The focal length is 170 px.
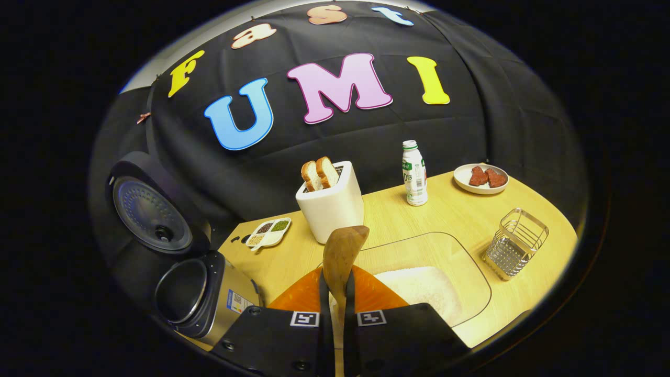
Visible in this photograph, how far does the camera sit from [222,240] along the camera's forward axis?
2.053ft

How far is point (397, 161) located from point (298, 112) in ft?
1.510

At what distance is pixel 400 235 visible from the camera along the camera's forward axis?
36.8cm

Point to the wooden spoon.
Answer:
[343, 252]

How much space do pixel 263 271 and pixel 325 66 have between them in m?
0.829

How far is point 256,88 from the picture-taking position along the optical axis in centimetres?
51.1

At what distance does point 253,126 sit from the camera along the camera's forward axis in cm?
57.5

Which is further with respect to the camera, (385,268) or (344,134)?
(344,134)

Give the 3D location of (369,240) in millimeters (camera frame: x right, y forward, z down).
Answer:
(81, 388, 132)

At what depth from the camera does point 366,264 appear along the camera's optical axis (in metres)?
0.315

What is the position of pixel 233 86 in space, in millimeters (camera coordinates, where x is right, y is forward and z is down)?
(-450, 488, -524)

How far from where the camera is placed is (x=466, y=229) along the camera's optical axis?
0.292 metres

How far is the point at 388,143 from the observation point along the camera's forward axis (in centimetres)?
63.2

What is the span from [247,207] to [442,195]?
0.761 metres

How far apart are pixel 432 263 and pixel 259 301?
328mm

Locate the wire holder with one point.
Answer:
(515,243)

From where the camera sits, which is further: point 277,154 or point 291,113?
point 277,154

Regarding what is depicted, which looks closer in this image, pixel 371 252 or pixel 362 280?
pixel 362 280

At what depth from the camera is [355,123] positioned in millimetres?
599

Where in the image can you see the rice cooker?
(199, 292)
